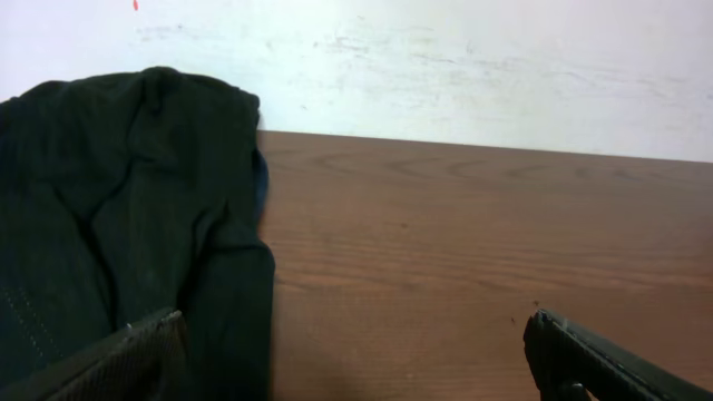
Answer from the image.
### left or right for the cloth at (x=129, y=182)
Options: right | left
left

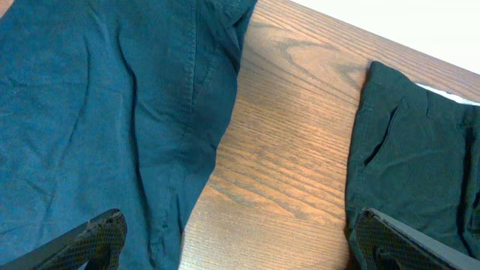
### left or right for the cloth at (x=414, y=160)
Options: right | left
right

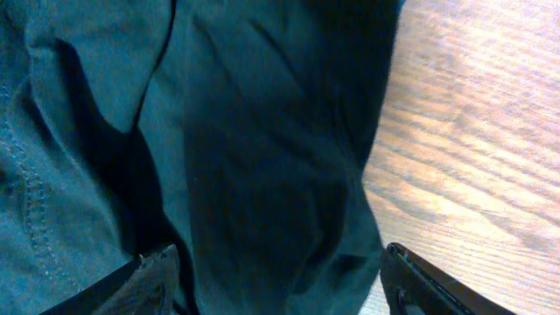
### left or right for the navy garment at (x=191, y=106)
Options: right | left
left

